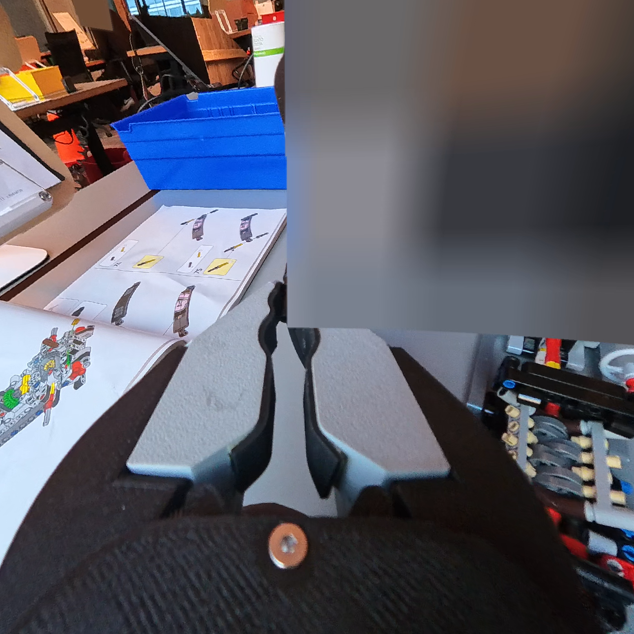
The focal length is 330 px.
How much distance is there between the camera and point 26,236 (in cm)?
43.9

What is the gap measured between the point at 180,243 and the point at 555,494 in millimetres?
387

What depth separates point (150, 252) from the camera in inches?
14.57

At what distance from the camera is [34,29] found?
15.148 feet

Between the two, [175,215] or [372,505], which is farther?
[175,215]

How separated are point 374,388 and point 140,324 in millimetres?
256

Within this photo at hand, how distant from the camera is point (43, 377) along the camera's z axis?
19.8cm

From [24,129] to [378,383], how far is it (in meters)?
0.510

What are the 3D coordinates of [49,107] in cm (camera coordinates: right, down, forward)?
(-123.3, -96.5, 141.8)

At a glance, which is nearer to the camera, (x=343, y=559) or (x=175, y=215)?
(x=343, y=559)

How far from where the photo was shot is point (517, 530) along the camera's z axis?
58mm

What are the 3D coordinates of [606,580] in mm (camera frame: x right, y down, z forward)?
(97, 89, 120)

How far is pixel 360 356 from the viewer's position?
0.093 meters

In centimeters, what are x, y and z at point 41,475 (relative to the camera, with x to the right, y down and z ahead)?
(-14.6, 8.4, 16.3)

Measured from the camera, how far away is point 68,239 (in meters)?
0.422

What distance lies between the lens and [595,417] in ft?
0.530

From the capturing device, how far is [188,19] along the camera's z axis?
83.7 centimetres

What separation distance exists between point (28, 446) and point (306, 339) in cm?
18.1

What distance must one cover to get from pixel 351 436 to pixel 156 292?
29.2cm
